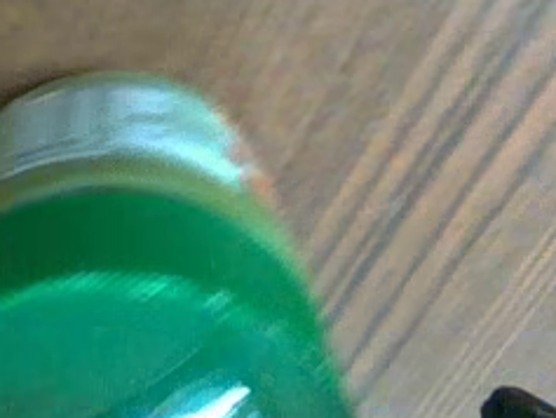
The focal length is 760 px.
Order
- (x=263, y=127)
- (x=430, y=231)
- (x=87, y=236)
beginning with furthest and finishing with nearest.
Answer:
(x=430, y=231), (x=263, y=127), (x=87, y=236)

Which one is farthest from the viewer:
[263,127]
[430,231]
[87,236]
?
[430,231]

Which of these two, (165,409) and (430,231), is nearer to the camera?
(165,409)

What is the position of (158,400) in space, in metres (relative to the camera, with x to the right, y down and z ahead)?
(-0.015, 0.023, 0.095)

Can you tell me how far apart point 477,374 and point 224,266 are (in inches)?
5.29

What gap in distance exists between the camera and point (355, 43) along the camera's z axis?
0.167 m

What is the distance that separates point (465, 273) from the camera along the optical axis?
0.652 feet

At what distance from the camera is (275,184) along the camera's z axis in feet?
0.584

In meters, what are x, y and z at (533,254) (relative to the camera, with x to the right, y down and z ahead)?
(0.057, 0.010, 0.200)

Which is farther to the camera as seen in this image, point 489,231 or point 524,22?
point 489,231

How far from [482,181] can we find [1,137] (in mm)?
109

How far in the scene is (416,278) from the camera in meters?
0.197

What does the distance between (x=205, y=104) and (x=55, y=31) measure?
35 mm

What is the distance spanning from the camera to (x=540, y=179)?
0.190m

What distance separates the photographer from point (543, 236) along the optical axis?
19.8 centimetres

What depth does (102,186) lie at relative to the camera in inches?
4.03

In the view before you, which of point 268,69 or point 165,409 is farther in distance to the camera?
point 268,69

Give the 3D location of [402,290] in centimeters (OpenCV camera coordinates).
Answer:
(2.8, 1.9, 19.8)

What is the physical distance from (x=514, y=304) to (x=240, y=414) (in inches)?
4.85

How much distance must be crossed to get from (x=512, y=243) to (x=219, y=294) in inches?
4.76

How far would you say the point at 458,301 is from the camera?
7.96 inches

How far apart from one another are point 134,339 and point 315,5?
3.71 inches

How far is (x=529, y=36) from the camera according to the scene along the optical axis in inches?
6.84
